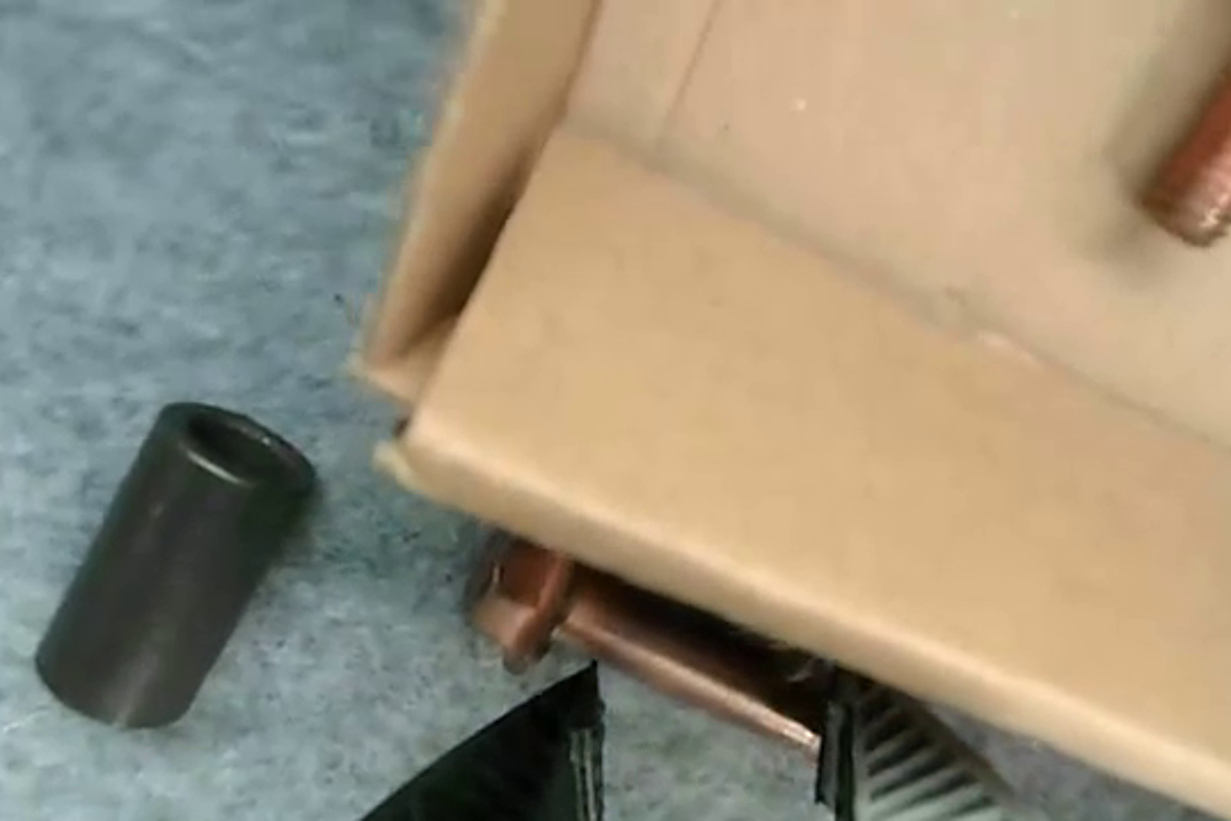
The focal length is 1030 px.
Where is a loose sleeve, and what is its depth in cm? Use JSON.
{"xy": [168, 568], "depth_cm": 10.9}
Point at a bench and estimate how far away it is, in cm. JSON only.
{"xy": [129, 209], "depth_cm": 11.1}
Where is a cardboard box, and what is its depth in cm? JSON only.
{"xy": [882, 481], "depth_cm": 8.3}
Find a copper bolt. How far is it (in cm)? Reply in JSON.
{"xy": [618, 639], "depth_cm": 12.2}
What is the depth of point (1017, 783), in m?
0.138
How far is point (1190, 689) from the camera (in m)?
0.081
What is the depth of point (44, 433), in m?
0.119
